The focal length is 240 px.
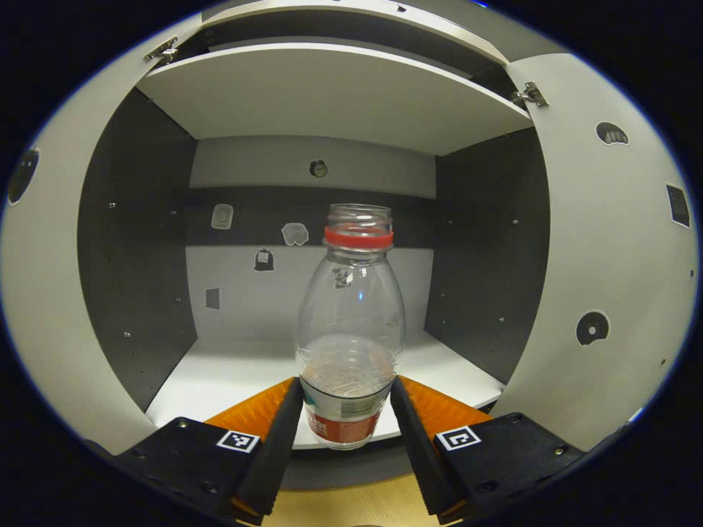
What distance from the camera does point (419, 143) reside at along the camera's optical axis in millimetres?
380

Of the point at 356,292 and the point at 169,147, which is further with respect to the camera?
the point at 169,147

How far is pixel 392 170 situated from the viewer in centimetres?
42.6

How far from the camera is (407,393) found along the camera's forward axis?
117 millimetres

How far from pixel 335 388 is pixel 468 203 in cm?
38.8

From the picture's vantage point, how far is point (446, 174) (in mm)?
417

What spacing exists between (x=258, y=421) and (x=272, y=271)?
1.106 feet

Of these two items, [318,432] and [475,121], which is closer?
[318,432]

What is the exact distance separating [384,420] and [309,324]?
0.216 metres

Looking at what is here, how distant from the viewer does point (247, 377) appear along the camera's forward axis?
286 mm

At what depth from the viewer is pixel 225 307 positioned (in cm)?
38.7

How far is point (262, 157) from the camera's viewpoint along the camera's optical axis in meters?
0.366

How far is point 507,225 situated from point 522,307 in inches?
5.28

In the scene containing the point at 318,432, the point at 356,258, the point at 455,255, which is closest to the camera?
the point at 356,258

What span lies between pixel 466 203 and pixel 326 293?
366 mm

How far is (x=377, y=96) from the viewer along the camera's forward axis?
0.230 meters

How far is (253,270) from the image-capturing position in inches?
15.36

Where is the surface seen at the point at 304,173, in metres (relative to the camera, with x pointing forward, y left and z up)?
(0.390, 0.085, 0.185)

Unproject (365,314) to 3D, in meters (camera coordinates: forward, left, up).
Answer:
(0.111, -0.007, -0.028)

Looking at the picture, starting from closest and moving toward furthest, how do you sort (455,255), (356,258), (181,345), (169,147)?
(356,258)
(169,147)
(181,345)
(455,255)

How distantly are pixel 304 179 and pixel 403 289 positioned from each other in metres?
0.310

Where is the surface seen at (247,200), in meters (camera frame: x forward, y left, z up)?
(0.370, 0.183, 0.128)

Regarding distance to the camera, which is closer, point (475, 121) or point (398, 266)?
point (475, 121)
